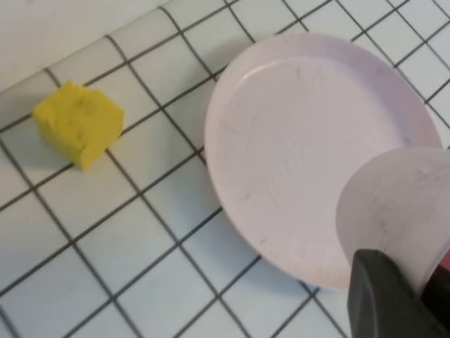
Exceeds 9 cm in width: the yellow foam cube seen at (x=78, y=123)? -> No
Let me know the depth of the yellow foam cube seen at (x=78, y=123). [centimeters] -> 25
